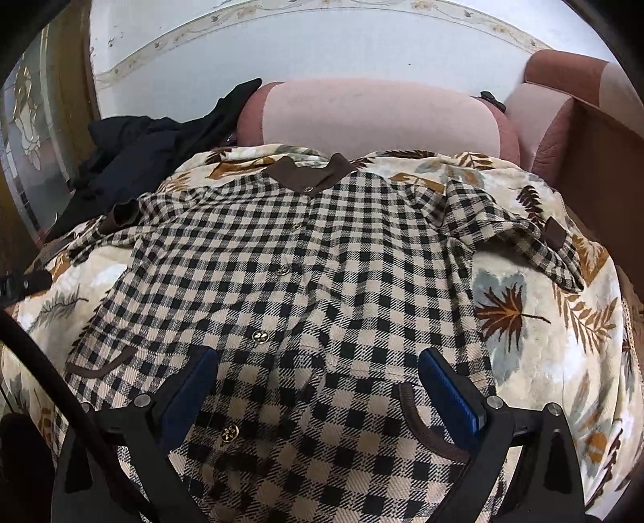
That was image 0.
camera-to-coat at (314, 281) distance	247 millimeters
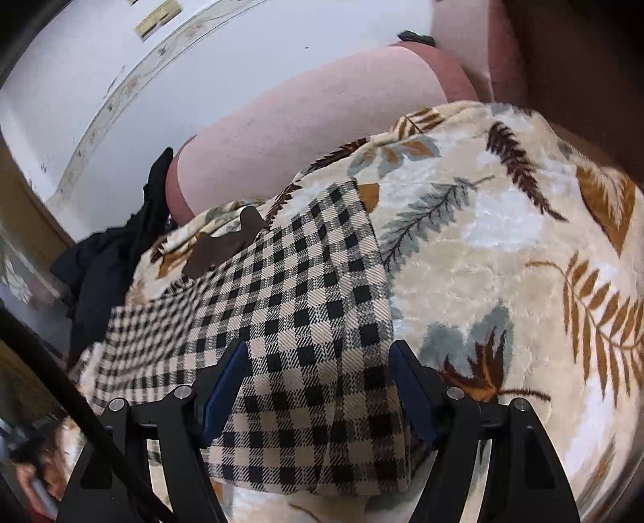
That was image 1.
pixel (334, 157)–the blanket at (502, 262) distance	368 millimeters
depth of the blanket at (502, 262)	170 millimeters
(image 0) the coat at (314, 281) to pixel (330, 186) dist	217 millimeters
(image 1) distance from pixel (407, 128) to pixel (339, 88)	162 millimeters
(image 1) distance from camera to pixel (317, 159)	455 millimeters
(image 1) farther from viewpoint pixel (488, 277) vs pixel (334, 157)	pixel (334, 157)
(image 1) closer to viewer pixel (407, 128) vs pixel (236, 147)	pixel (407, 128)
